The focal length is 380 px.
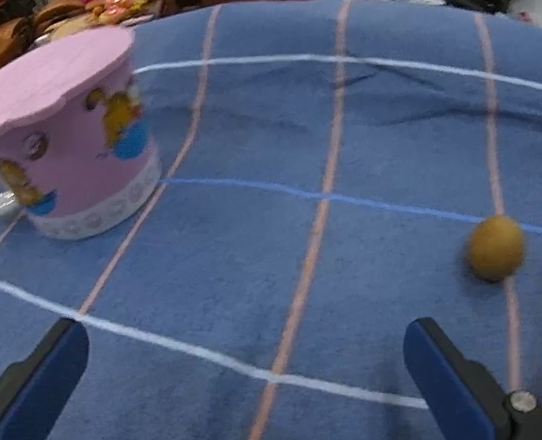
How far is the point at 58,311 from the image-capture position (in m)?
0.15

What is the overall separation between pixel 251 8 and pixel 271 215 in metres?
0.15

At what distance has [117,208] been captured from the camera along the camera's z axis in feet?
0.59

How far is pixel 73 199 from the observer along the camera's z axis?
16.2 cm

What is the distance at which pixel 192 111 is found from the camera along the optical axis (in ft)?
0.77

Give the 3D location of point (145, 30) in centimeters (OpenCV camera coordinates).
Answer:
(-9.8, -15.2, 26.5)

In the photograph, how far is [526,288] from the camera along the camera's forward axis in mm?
138

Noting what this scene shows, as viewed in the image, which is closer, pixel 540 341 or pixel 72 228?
pixel 540 341

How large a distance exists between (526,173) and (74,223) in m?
0.24

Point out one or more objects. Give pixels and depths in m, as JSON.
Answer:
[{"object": "pink mug", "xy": [69, 149], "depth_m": 0.145}, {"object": "small brown-yellow round fruit", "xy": [495, 249], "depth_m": 0.133}]

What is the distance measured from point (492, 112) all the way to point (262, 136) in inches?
5.36

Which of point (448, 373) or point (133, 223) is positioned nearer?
point (448, 373)

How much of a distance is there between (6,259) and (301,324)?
16.3 cm

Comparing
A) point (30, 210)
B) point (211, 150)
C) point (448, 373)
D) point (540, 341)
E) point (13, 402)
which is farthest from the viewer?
point (211, 150)

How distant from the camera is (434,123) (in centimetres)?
19.5

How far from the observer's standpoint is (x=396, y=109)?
0.20 meters

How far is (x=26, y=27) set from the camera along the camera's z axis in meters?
2.47

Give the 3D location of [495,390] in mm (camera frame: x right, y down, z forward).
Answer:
(52, 39, 70)
